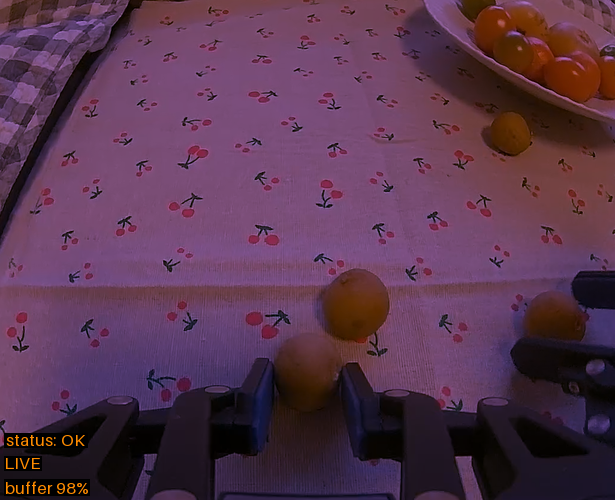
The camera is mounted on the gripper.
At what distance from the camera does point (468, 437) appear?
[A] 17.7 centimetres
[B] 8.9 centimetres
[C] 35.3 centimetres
[B] 8.9 centimetres

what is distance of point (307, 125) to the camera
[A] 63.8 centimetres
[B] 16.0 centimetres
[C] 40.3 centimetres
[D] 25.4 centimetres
[D] 25.4 centimetres

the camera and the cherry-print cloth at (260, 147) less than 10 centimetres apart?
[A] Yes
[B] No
[B] No

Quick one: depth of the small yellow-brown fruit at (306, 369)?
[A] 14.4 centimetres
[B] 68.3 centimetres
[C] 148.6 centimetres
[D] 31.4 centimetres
[A] 14.4 centimetres

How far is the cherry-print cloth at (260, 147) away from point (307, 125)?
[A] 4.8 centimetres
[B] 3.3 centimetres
[B] 3.3 centimetres

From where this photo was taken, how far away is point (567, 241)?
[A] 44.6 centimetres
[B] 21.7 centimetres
[B] 21.7 centimetres

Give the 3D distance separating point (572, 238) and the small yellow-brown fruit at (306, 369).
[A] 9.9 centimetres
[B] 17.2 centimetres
[B] 17.2 centimetres

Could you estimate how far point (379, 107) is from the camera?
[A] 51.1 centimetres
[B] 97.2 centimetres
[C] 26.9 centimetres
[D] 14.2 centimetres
[C] 26.9 centimetres

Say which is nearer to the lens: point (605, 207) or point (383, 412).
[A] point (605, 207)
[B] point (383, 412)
[B] point (383, 412)

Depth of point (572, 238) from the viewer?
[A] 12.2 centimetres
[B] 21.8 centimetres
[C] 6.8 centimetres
[B] 21.8 centimetres

